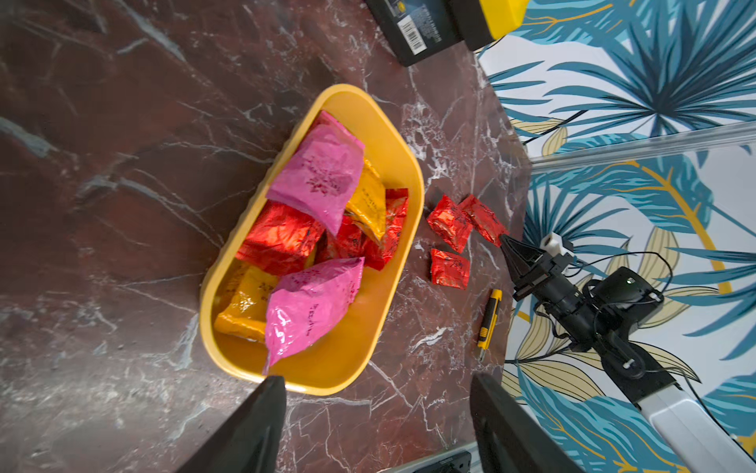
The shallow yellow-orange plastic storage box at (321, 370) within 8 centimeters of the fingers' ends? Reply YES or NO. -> NO
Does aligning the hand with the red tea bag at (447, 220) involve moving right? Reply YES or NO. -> YES
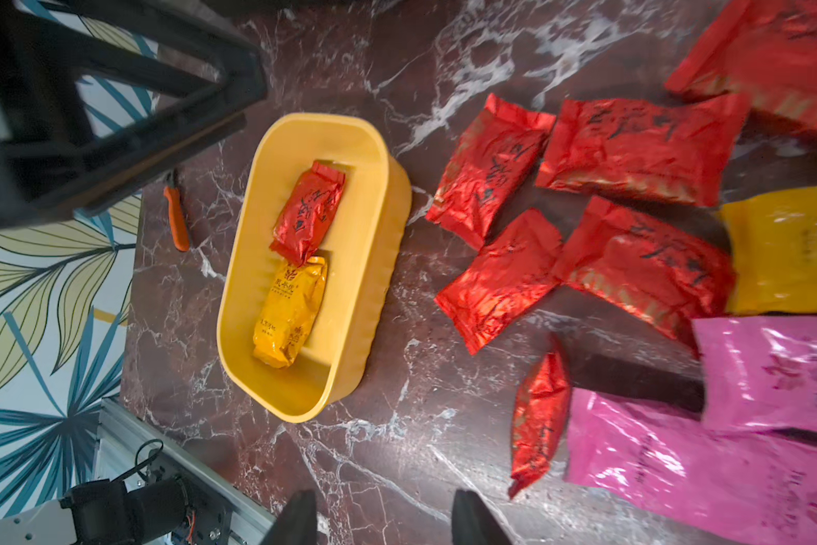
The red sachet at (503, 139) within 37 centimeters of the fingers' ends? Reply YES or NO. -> YES
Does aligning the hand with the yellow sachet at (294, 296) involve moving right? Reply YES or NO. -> NO
